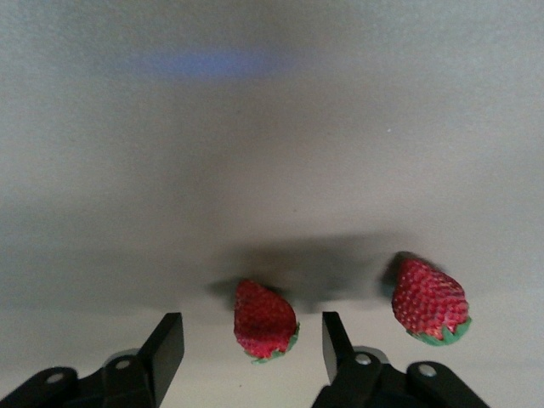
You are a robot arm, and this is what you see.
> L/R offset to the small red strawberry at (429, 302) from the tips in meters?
right by 0.075 m
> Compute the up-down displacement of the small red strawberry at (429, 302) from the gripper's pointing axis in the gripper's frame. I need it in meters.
up by 0.023 m
